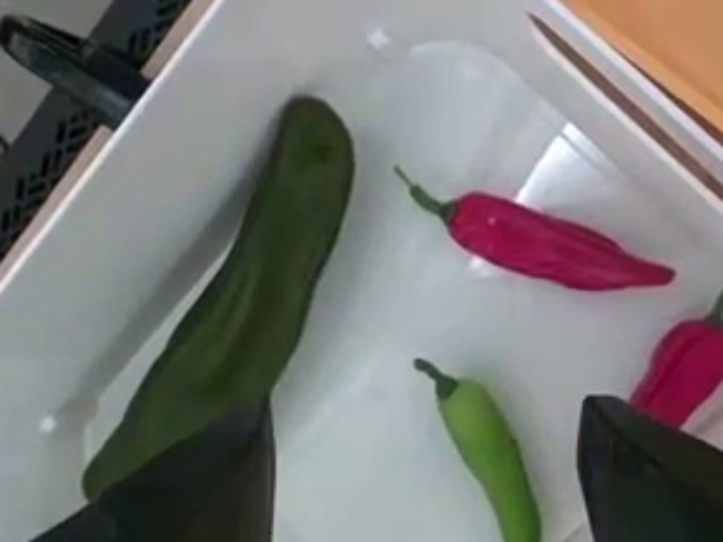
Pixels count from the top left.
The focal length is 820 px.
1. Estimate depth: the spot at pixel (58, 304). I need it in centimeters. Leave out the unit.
18.6
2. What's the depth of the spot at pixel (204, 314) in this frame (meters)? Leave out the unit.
0.206
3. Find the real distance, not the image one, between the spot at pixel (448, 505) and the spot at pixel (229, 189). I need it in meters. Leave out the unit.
0.104
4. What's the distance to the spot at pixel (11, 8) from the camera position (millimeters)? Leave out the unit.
1227
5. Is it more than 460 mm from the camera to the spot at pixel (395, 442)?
no
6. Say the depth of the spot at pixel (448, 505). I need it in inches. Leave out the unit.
8.8
